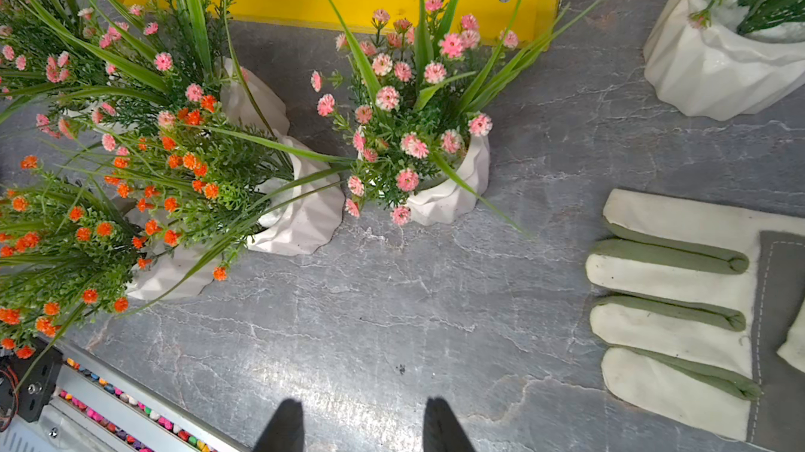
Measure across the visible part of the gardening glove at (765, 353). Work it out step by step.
Real size: about 13.2 cm
Edge pixels: (743, 440), (800, 218)
Size in pixels = sqrt((800 - 743)^2 + (440 - 218)^2) = 229 px
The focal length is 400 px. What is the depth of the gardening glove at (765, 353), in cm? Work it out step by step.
Depth = focal length * real size / size in pixels = 400 * 13.2 / 229 = 23.1 cm
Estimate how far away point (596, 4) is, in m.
0.32
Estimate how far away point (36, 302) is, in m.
0.24
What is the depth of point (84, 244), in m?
0.28
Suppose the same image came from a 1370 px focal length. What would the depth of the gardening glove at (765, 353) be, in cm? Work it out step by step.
Depth = focal length * real size / size in pixels = 1370 * 13.2 / 229 = 79.0 cm
